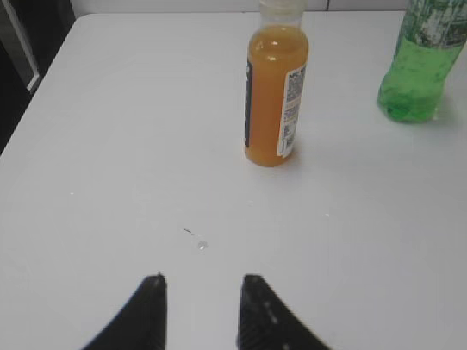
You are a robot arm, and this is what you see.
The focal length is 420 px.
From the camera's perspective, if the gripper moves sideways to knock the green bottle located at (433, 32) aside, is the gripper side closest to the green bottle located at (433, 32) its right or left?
right
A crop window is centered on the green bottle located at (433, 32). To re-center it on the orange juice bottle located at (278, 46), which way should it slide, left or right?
left
